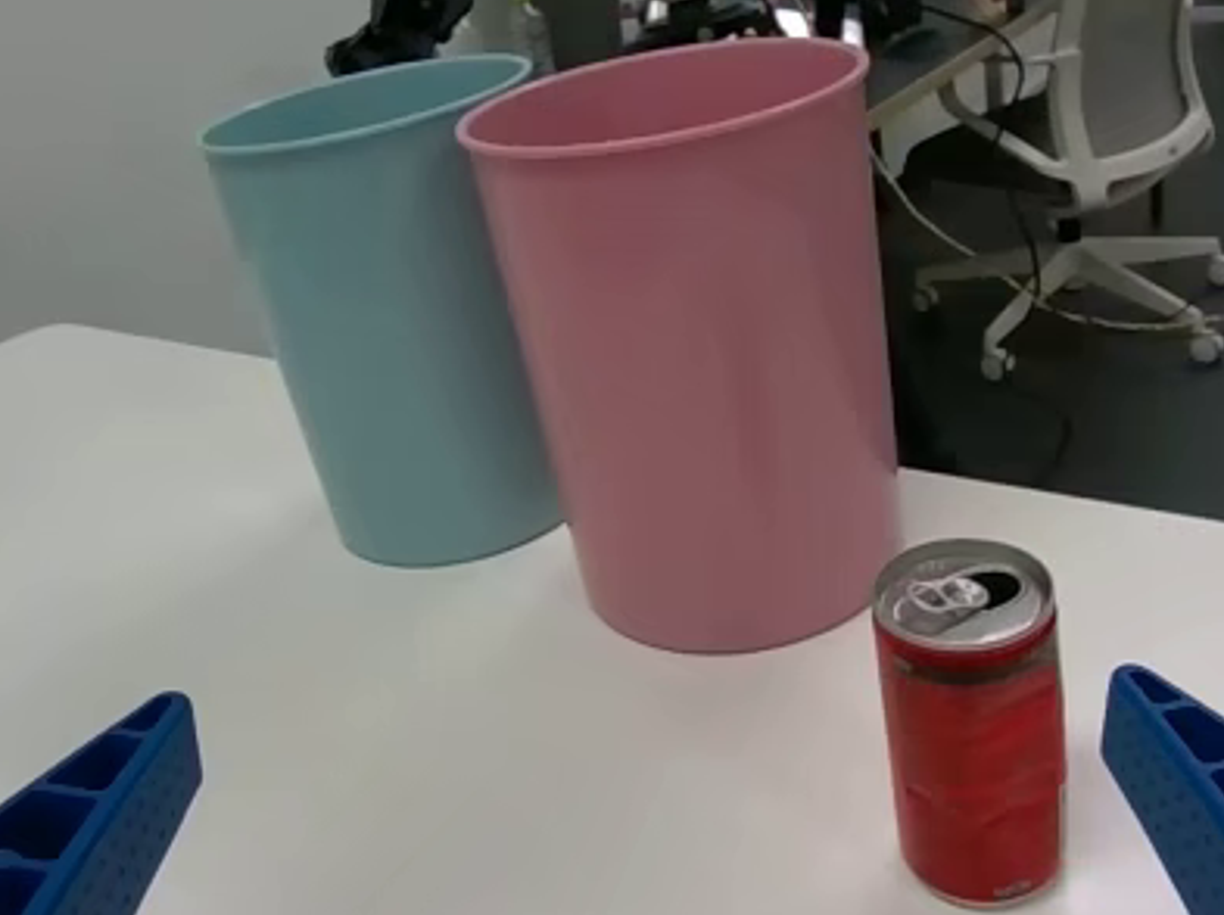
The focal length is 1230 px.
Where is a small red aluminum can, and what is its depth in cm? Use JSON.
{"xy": [973, 726], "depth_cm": 34.0}
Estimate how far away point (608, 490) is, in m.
0.490
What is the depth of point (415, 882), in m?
0.424
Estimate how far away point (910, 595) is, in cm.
35.6
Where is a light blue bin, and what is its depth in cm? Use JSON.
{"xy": [384, 303], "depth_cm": 55.0}
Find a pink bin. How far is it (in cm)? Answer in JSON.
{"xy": [705, 334], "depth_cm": 44.5}
